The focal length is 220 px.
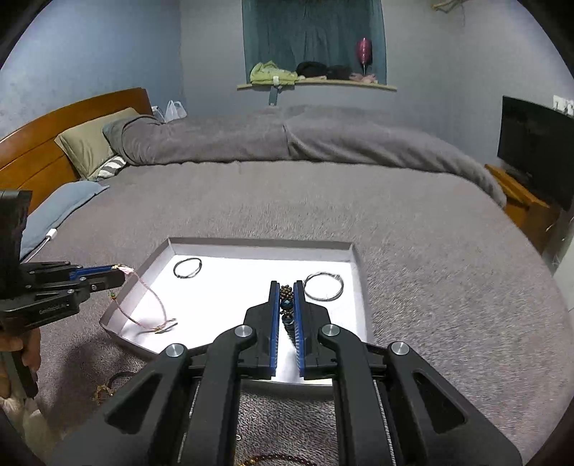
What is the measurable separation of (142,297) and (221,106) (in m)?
2.40

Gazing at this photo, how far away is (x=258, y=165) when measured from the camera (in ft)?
2.32

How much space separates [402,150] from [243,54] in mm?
2103

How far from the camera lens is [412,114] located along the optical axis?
68.82 inches

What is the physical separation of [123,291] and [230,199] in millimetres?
337

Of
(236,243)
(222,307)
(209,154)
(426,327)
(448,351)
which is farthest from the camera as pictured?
(209,154)

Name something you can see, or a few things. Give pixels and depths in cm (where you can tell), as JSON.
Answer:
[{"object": "tray", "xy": [353, 258], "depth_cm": 27.9}, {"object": "bed", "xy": [431, 251], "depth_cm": 29.8}, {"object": "dark beaded bracelet", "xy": [286, 305]}]

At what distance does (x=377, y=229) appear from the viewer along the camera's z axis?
361 millimetres

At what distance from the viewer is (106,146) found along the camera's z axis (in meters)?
0.91

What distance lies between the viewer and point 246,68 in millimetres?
1794

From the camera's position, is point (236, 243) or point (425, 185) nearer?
point (236, 243)

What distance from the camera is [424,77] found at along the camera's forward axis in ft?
4.81

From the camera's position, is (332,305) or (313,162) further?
(313,162)

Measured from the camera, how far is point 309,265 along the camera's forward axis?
30.1 centimetres

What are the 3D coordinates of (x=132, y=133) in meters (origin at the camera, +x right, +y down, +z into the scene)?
(-0.866, -0.576, 0.939)

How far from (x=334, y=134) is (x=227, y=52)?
2.05 m

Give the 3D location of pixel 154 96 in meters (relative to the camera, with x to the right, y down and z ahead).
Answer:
(-1.242, -1.326, 1.535)

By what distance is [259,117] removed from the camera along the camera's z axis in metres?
1.04
